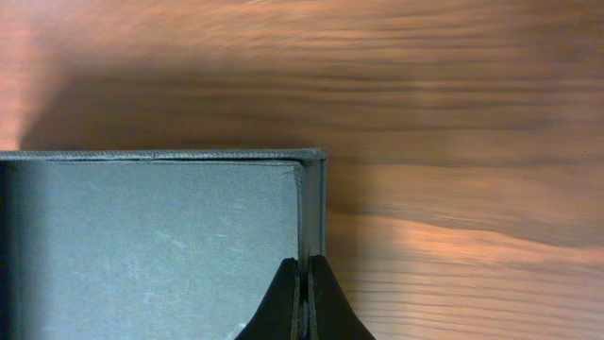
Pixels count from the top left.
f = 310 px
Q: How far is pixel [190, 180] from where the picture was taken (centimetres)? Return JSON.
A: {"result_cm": 16.4}
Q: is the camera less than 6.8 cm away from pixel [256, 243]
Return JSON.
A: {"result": false}
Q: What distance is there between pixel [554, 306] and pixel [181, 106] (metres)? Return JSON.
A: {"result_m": 0.210}
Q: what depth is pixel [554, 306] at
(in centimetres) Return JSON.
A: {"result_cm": 14.0}
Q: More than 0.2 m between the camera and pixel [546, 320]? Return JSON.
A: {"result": false}
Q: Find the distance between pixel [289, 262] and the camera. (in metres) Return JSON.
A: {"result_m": 0.087}
